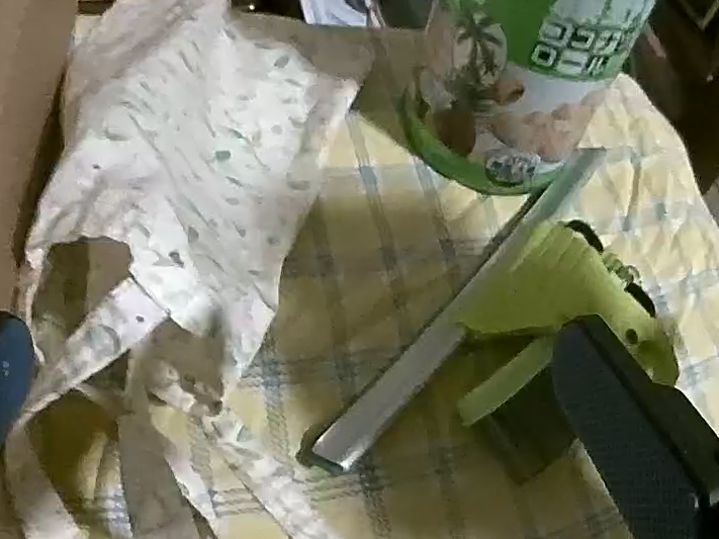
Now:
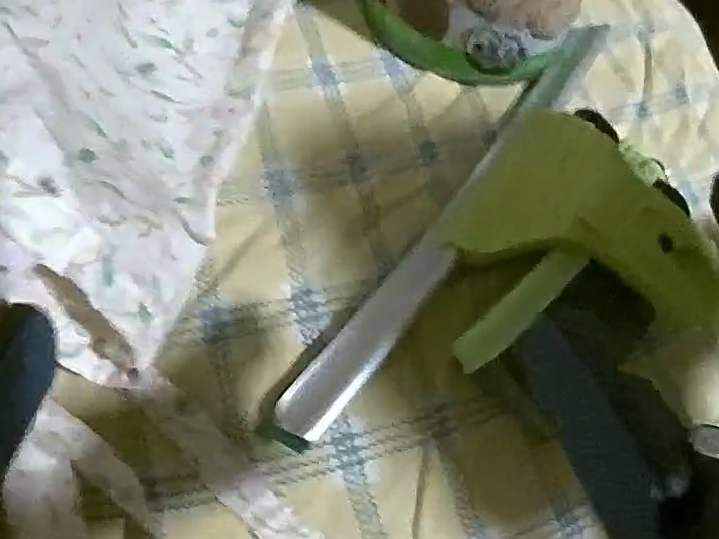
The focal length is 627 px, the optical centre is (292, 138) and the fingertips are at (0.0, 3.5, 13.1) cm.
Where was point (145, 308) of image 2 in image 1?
[233, 357]
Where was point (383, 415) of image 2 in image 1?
[398, 454]
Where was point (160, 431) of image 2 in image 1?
[221, 452]
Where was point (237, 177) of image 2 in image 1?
[294, 256]
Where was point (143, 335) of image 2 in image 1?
[229, 376]
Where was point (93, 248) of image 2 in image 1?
[206, 308]
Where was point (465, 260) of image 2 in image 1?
[471, 337]
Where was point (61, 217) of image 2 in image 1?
[185, 283]
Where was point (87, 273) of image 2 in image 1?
[200, 326]
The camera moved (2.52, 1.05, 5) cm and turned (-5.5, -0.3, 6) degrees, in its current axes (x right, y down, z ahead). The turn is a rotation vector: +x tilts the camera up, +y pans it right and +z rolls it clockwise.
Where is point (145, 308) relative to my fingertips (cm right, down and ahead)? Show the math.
Same point in image 1: (233, 357)
Lens distortion: small
With the camera's turn undone = (233, 357) rotated by (5.5, 0.3, -6) degrees = (257, 296)
Disparity in x = 257 - 145 = 112 px
Pixels from centre = 257 - 292 = -35 px
Depth = (focal length * move right - pixels from centre * move ahead) / disparity = (627 * 2.52 - (-35) * 5) / 112 = (1580.04 - (-175)) / 112 = 1755.04 / 112 = 15.7 cm
Right of the camera: about -3.9 cm
Down from the camera: about 4.5 cm
Offset = (right, down, depth) - fingertips = (-3.9, 4.5, 15.7) - (0.0, 3.5, 13.1) = (-3.9, 1.0, 2.6) cm
Between the fingers? no
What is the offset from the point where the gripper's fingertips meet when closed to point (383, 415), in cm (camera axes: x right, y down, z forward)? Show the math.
Same point in image 1: (398, 454)
Lens distortion: too large to triangulate
Depth by eye: about 17.2 cm
Right of the camera: about 2.7 cm
Down from the camera: about 8.2 cm
Offset = (right, down, depth) - fingertips = (2.7, 8.2, 17.2) - (0.0, 3.5, 13.1) = (2.7, 4.7, 4.1) cm
Between the fingers? no
